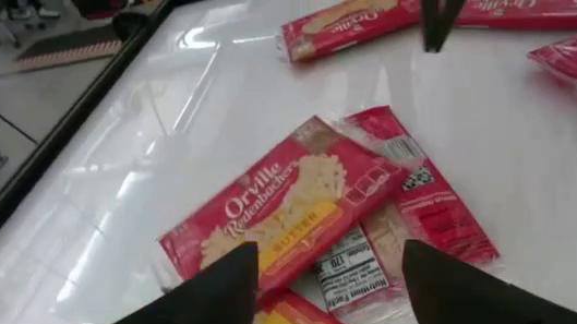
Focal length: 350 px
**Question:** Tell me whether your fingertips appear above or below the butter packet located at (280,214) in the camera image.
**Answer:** below

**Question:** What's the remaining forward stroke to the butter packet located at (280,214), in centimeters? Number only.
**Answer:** 12.9

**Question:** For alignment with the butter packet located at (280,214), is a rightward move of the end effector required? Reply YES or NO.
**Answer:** NO

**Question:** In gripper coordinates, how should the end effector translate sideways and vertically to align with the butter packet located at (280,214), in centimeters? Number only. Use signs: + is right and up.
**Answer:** [-2.4, -3.7]

